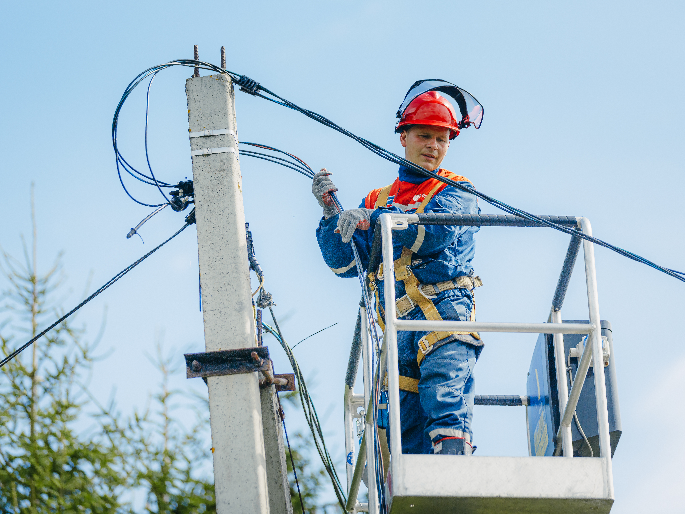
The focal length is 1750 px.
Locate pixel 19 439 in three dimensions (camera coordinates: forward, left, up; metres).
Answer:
(19.43, 3.59, -2.02)

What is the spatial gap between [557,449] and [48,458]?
35.9ft

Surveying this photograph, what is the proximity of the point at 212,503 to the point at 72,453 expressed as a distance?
1.62 meters

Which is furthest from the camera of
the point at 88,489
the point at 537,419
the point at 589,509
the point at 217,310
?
the point at 88,489

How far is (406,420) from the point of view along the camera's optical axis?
8.67 meters

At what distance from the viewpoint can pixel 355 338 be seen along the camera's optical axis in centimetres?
1035

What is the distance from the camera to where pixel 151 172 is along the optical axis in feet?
34.7

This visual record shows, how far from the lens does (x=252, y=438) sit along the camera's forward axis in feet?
26.1

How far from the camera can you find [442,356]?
8.27 m

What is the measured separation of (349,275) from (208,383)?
1908 mm

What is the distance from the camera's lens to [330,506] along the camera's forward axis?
19612mm

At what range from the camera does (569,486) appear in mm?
6958

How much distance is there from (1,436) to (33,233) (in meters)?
5.61

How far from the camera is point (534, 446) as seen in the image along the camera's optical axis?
9976mm

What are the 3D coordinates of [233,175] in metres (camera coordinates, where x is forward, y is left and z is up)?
(9.01, 0.56, 0.42)

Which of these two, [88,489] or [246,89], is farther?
[88,489]

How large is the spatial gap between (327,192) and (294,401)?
41.5 feet

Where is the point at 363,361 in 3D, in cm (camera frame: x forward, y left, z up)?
(880, -10, -52)

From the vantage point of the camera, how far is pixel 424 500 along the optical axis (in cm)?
693

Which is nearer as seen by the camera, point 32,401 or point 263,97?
point 263,97

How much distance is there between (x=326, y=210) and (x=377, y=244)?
1.39 metres

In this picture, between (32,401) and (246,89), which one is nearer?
(246,89)

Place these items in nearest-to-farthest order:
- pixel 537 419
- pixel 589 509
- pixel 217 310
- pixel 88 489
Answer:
pixel 589 509, pixel 217 310, pixel 537 419, pixel 88 489
